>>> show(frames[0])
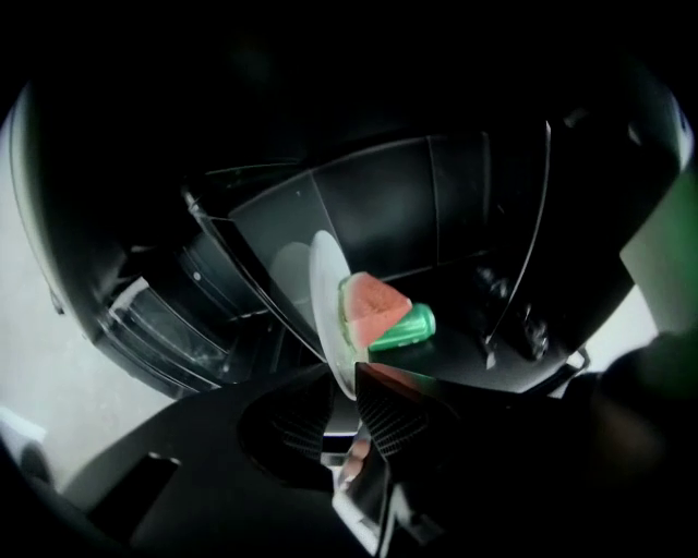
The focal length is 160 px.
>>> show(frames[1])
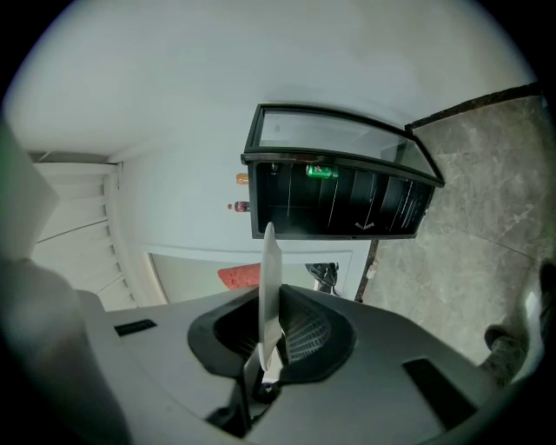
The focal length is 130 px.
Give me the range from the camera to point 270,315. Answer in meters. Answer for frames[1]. 0.092m, roughly.
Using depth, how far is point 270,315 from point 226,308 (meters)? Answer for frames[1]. Around 0.043m.
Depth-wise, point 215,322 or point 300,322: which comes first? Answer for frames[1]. Point 215,322, by the look of it.
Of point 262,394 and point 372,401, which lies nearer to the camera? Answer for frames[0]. Point 262,394 is in front.
